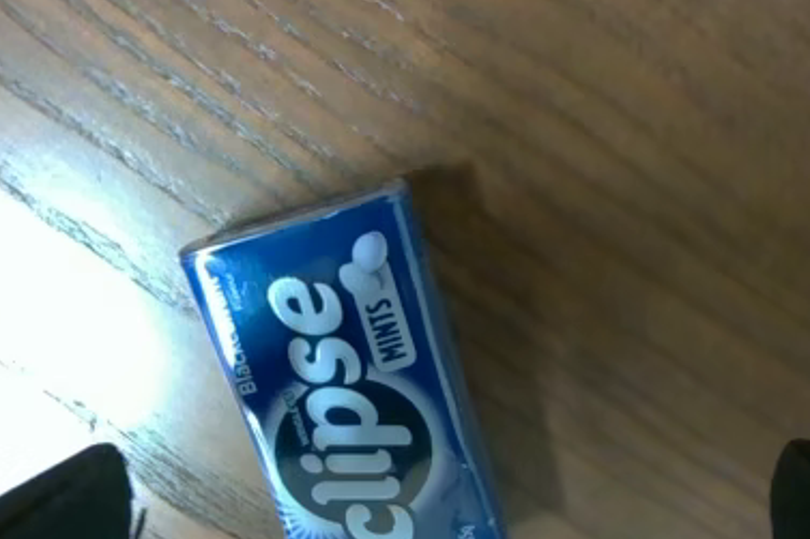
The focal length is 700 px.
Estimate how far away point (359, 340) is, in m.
0.113
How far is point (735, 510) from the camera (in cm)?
14.6
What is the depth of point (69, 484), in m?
0.081
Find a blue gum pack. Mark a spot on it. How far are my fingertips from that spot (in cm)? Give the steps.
Where the fingertips would meet: pixel (439, 500), depth ≈ 9.5 cm
Blue gum pack: pixel (310, 282), depth ≈ 11.2 cm
Forward = object depth - fingertip depth = 11.2 - 9.5 = 1.7 cm
Right of the fingertips ≈ -2.1 cm
Down from the fingertips ≈ -2.9 cm
Straight-line distance = √(forward² + right² + down²) = √(1.7² + (-2.1)² + (-2.9)²) = 4.0 cm
